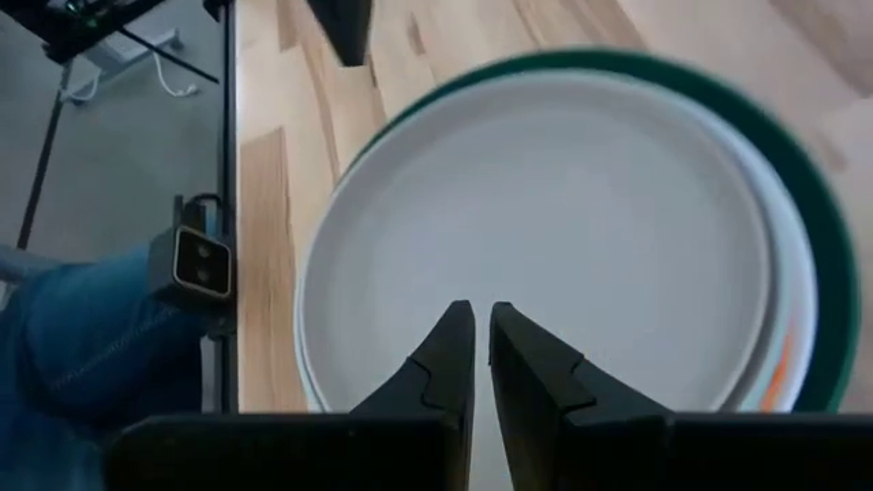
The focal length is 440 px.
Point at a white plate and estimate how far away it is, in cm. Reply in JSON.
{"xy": [550, 197], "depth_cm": 23.2}
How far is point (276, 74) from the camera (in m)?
0.414
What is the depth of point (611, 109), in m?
0.214
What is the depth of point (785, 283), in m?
0.165
